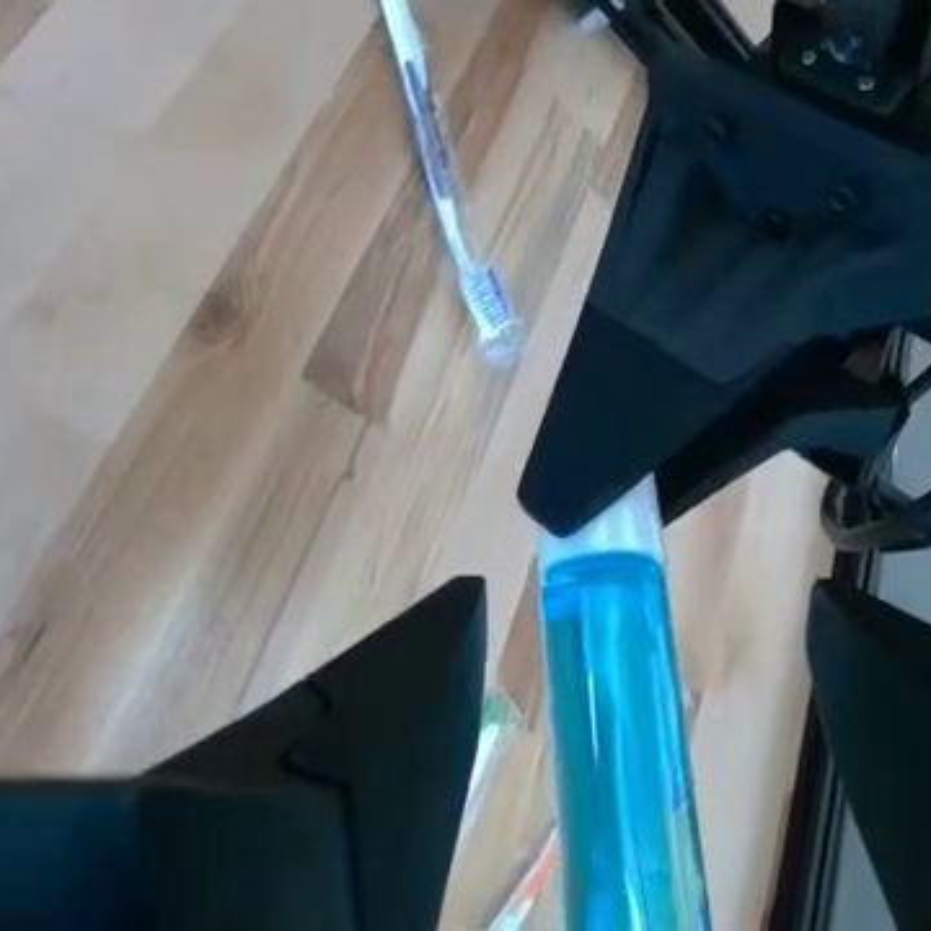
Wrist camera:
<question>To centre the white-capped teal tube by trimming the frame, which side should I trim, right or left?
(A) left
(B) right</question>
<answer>(A)</answer>
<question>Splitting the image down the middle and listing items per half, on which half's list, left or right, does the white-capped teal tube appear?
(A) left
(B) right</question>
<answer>(B)</answer>
